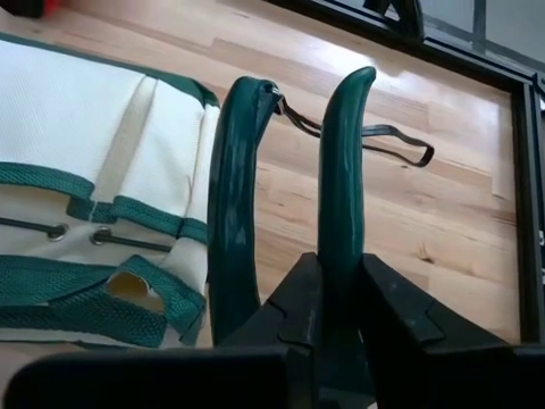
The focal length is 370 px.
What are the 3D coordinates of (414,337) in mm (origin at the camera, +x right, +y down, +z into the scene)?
(23, 22, 58)

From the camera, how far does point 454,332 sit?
58 millimetres

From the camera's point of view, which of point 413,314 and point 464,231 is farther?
point 464,231

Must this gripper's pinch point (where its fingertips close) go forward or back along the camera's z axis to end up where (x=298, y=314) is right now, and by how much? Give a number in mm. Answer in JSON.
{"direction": "back", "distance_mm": 40}

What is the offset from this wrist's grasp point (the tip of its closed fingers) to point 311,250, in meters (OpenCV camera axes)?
(0.010, 0.018, 0.184)

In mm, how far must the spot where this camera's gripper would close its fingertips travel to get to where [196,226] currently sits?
98

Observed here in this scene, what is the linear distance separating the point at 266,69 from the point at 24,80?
0.210 metres

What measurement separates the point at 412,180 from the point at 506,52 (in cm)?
198.4

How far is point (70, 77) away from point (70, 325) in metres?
0.121

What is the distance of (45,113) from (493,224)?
354 mm

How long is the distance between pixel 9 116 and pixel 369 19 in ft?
1.102

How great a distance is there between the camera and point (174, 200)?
18.7 centimetres

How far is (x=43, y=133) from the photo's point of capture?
17.9 cm

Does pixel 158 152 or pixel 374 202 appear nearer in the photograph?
pixel 158 152

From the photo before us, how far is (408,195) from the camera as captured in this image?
0.325 m

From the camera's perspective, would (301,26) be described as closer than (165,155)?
No

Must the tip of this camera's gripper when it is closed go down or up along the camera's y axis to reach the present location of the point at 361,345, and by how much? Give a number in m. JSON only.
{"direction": "down", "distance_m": 0.018}

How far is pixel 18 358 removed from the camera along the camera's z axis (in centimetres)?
23.6

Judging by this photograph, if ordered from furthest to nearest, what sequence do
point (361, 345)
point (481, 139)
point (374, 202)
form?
point (481, 139) → point (374, 202) → point (361, 345)

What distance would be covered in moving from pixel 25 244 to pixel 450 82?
1.330 ft

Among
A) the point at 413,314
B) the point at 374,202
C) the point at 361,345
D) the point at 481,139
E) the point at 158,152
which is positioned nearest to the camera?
the point at 413,314

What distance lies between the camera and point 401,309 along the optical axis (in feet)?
0.222

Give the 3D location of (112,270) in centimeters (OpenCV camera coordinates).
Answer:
(-7.3, 3.1, 17.5)

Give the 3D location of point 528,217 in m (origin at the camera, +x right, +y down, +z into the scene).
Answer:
(0.242, 0.012, 0.323)

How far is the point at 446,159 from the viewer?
0.349 meters

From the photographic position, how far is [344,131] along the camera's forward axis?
4.10 inches

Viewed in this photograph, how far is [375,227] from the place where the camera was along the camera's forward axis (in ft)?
1.012
